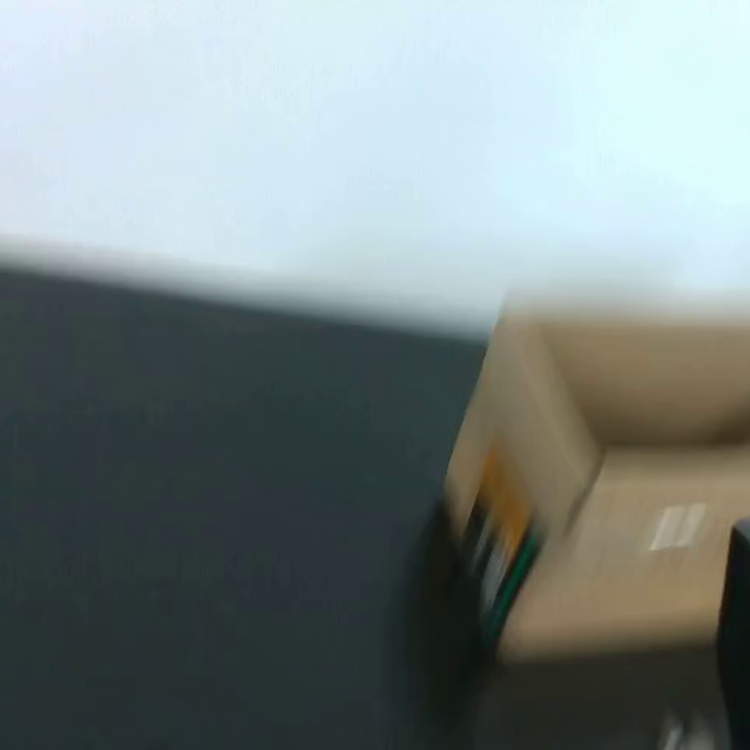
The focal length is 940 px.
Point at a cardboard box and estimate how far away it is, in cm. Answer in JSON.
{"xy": [621, 436], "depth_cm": 51.9}
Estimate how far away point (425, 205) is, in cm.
59.2
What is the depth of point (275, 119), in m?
0.544
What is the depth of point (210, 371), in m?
0.538
